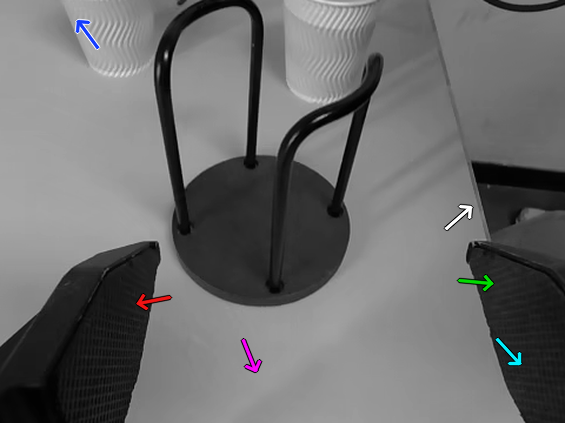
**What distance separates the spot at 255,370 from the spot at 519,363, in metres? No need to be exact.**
~0.17 metres

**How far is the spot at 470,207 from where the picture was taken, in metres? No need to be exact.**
~0.30 metres

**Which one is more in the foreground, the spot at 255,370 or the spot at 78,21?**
the spot at 255,370

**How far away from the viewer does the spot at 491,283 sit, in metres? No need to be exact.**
~0.10 metres

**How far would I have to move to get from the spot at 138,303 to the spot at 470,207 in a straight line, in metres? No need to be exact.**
~0.26 metres

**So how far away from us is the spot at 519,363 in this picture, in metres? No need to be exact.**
~0.08 metres

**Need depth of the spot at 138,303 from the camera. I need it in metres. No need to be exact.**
~0.09 metres

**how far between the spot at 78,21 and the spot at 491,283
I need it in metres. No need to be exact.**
~0.33 metres

